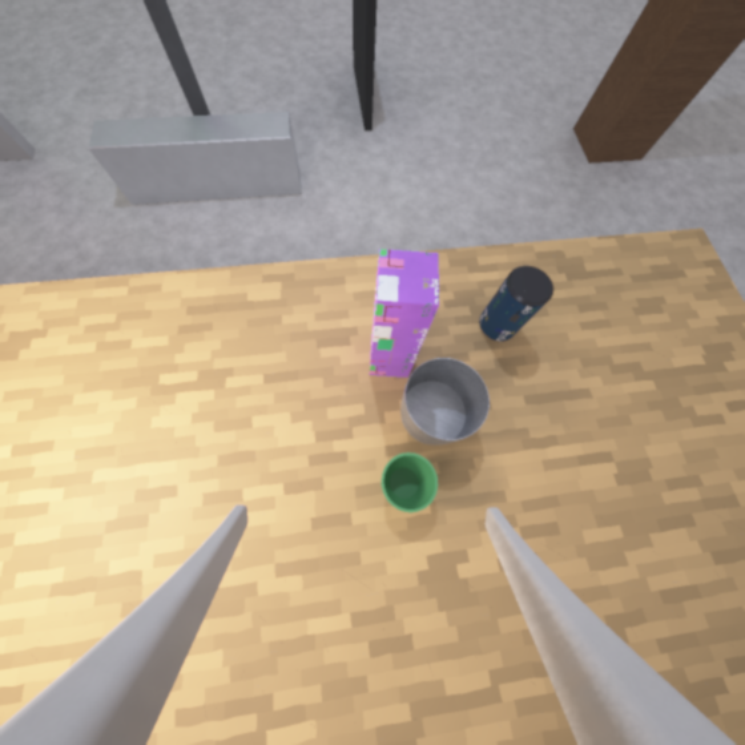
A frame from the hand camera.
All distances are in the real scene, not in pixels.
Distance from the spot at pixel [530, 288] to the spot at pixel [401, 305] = 0.233 m
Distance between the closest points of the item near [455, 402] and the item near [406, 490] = 0.023 m
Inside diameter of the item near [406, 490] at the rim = 0.066 m
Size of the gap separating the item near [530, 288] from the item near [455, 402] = 0.110 m
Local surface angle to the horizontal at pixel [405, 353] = 90 degrees
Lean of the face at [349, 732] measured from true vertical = 90 degrees
